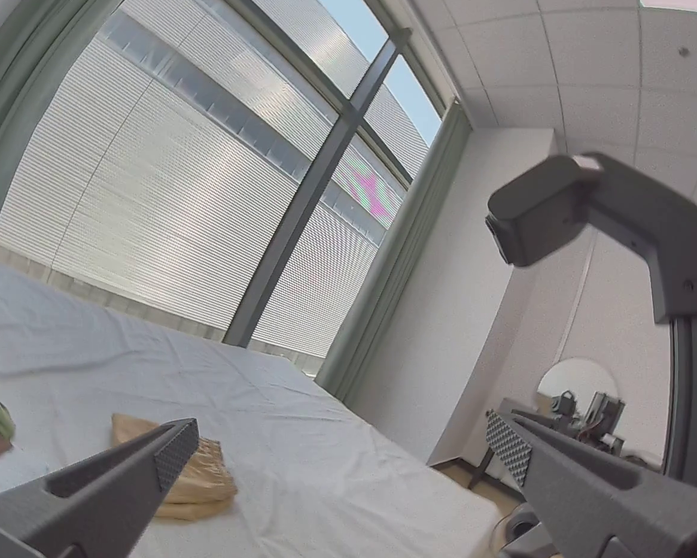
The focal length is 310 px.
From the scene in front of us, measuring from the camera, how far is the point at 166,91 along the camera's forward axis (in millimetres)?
1174

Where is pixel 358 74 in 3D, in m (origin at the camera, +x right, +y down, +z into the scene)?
(0.082, -1.448, 1.941)

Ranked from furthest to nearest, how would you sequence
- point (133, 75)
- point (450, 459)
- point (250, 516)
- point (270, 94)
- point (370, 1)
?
point (450, 459), point (370, 1), point (270, 94), point (133, 75), point (250, 516)

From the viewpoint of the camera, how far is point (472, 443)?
2.40m

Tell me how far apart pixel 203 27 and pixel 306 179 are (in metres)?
1.05

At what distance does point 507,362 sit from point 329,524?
7.986 ft

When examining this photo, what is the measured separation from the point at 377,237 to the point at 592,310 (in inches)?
79.22

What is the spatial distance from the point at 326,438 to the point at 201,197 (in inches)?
50.04

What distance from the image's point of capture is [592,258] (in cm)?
244.5

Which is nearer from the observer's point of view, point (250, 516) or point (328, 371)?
point (250, 516)

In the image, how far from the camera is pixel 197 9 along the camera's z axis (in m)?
1.12

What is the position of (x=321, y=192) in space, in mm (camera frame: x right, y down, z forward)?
(-163, -529, 1846)

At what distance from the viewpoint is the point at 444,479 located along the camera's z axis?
1.14 meters

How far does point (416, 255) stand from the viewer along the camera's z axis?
8.310 ft

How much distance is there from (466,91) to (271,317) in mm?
2495

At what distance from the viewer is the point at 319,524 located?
59.7 cm

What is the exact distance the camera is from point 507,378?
250.1 cm

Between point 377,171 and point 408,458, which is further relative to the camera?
point 377,171

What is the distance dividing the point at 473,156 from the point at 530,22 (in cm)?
131.2

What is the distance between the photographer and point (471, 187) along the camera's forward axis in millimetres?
2563

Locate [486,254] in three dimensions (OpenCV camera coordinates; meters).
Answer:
(1.062, -0.186, 2.277)

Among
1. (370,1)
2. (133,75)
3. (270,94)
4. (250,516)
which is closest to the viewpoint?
(250,516)
